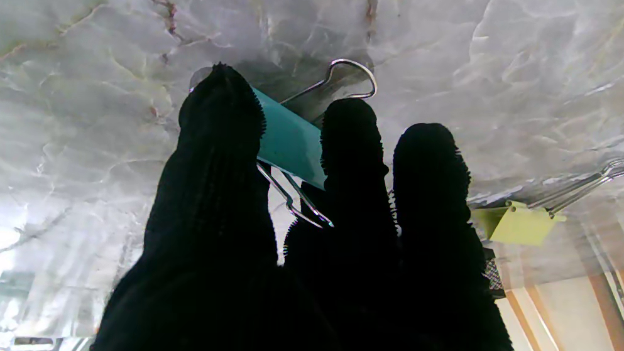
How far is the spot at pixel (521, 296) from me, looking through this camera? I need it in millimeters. 499 mm
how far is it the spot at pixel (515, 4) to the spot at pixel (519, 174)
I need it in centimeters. 11.6 cm
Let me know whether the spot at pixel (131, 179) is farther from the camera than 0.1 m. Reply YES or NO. YES
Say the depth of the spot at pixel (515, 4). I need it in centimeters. 9.4 cm
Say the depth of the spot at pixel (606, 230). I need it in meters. 0.281 m
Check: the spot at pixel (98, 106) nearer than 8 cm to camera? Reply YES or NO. NO
